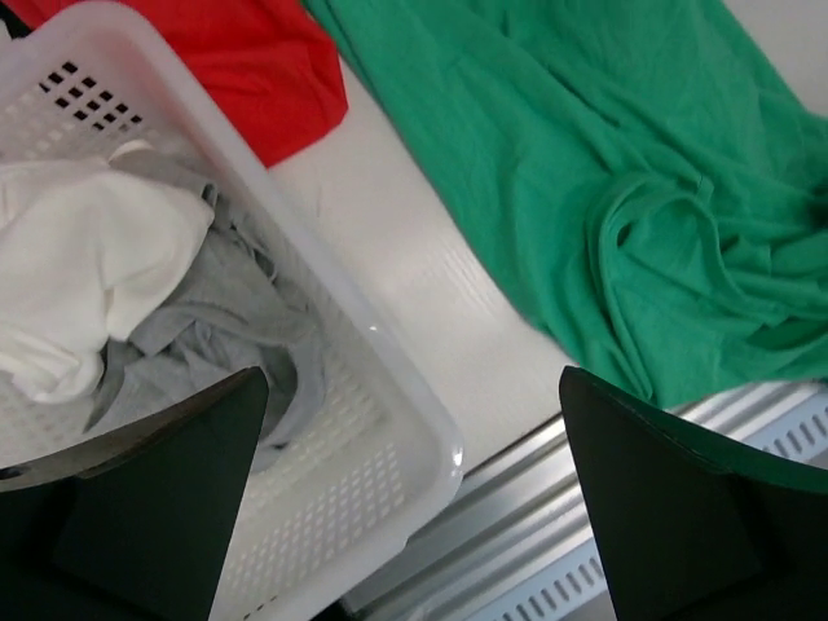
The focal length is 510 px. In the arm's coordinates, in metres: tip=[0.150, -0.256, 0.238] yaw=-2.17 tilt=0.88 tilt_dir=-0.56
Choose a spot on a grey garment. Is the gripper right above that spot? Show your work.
Grey garment: at (234, 317)
Where the gripper would land: (430, 339)
Offset right in the picture: about -0.120 m
Offset up in the picture: about 0.018 m
Picture right, in the arm's axes = (cos(yaw), sin(yaw)) = (cos(-2.17), sin(-2.17)) = (-0.564, -0.826)
Picture up, in the arm's axes = (-sin(yaw), cos(yaw)) = (0.826, -0.564)
Move = offset right * picture right + offset up * picture up = -0.120 * (-0.564, -0.826) + 0.018 * (0.826, -0.564) = (0.083, 0.089) m
New position = tip + move = (0.150, -0.256) + (0.083, 0.089) = (0.233, -0.167) m
Distance to move = sqrt(0.083^2 + 0.089^2) = 0.122 m
Lined up (within 0.02 m)? 0.122 >= 0.02, so no
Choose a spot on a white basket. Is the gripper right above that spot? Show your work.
White basket: at (93, 83)
Where the gripper would land: (430, 339)
Offset right in the picture: about -0.207 m
Offset up in the picture: about 0.163 m
Picture right, in the arm's axes = (cos(yaw), sin(yaw)) = (cos(-2.17), sin(-2.17)) = (-0.564, -0.826)
Picture up, in the arm's axes = (-sin(yaw), cos(yaw)) = (0.826, -0.564)
Move = offset right * picture right + offset up * picture up = -0.207 * (-0.564, -0.826) + 0.163 * (0.826, -0.564) = (0.251, 0.079) m
New position = tip + move = (0.150, -0.256) + (0.251, 0.079) = (0.401, -0.177) m
Distance to move = sqrt(0.251^2 + 0.079^2) = 0.263 m
Lined up (within 0.02 m)? 0.263 >= 0.02, so no
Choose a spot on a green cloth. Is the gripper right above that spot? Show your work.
Green cloth: at (619, 154)
Where the gripper would land: (430, 339)
Offset right in the picture: about 0.130 m
Offset up in the picture: about 0.129 m
Picture right, in the arm's axes = (cos(yaw), sin(yaw)) = (cos(-2.17), sin(-2.17)) = (-0.564, -0.826)
Picture up, in the arm's axes = (-sin(yaw), cos(yaw)) = (0.826, -0.564)
Move = offset right * picture right + offset up * picture up = 0.130 * (-0.564, -0.826) + 0.129 * (0.826, -0.564) = (0.033, -0.180) m
New position = tip + move = (0.150, -0.256) + (0.033, -0.180) = (0.183, -0.436) m
Distance to move = sqrt(0.033^2 + (-0.180)^2) = 0.183 m
Lined up (within 0.02 m)? 0.183 >= 0.02, so no
